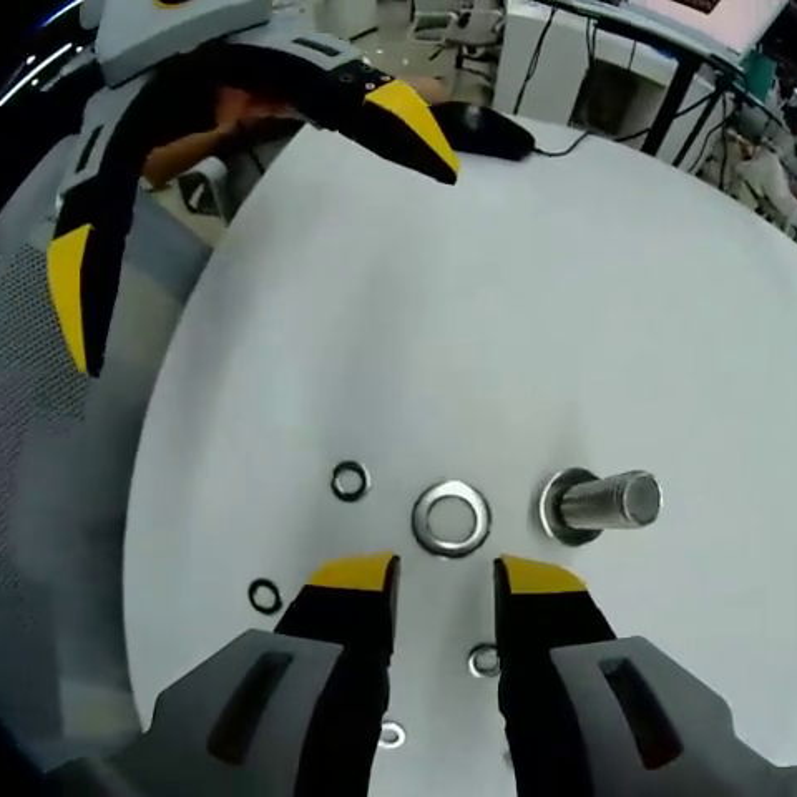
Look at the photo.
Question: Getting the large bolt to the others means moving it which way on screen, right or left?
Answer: left

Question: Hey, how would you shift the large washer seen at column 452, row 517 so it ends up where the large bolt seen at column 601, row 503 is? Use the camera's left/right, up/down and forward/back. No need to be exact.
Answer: right 5cm, then up 2cm, then back 5cm

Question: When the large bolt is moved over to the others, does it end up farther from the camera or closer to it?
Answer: farther

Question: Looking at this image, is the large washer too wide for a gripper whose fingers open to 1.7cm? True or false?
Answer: true

